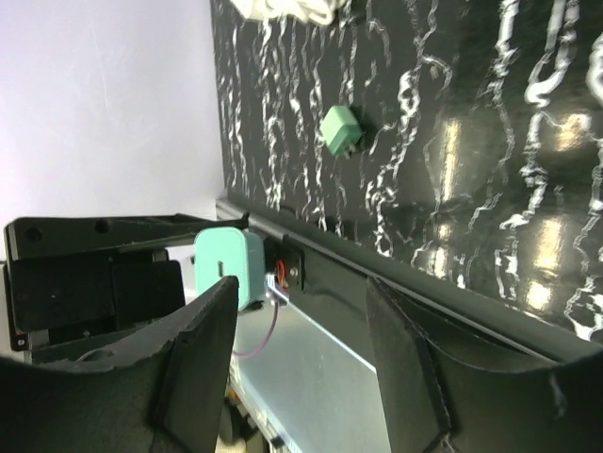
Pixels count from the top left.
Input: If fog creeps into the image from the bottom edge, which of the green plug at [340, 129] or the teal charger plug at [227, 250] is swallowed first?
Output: the teal charger plug
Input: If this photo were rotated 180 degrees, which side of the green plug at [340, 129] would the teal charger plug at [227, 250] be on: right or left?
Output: right
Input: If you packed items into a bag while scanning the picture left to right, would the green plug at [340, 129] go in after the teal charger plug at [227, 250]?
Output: yes
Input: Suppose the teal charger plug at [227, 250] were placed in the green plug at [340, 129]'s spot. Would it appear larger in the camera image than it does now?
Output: no
